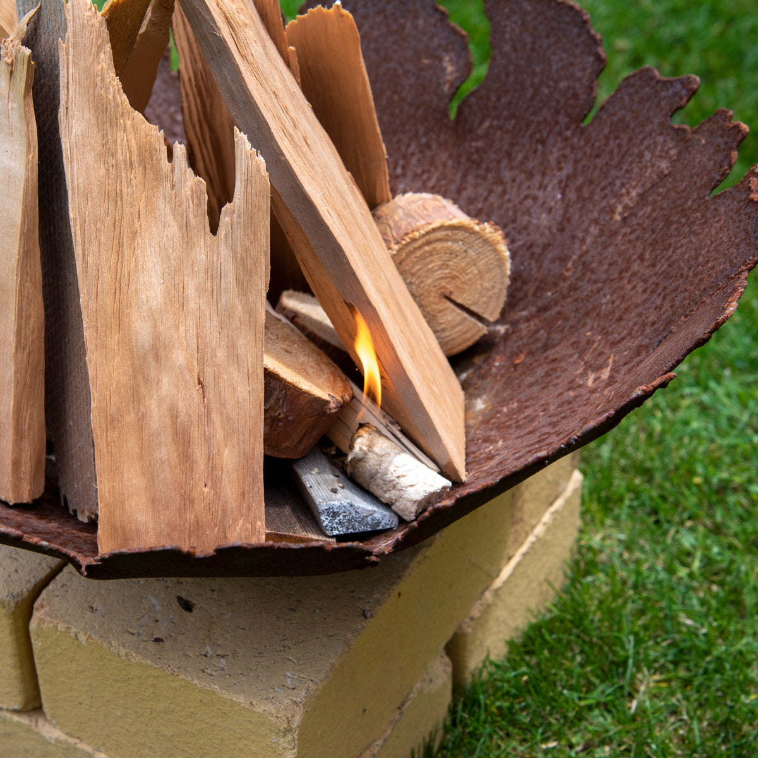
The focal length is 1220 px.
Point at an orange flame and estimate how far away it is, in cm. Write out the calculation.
Position in the image: (367, 360)
Opposite edges: (357, 311), (378, 405)
Size in pixels = √((378 − 357)² + (405 − 311)²) = 96 px
True size ≈ 7.2 cm
Distance from the camera = focal length × true size / size in pixels = 1220 × 7.2 / 96 = 91.5 cm
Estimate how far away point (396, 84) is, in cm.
120.7
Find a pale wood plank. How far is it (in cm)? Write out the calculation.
Position in the image: (341, 94)
Opposite edges: (312, 9), (379, 203)
Size in pixels = √((379 − 312)² + (203 − 9)²) = 205 px
True size ≈ 16.1 cm
Distance from the camera = focal length × true size / size in pixels = 1220 × 16.1 / 205 = 95.8 cm
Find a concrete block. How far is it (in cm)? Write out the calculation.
Position in the image: (520, 587)
Opposite edges: (455, 681), (580, 474)
Size in pixels = √((580 − 455)² + (681 − 474)²) = 242 px
True size ≈ 23.6 cm
Distance from the camera = focal length × true size / size in pixels = 1220 × 23.6 / 242 = 119.0 cm
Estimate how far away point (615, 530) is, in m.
1.361
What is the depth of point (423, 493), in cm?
87.8
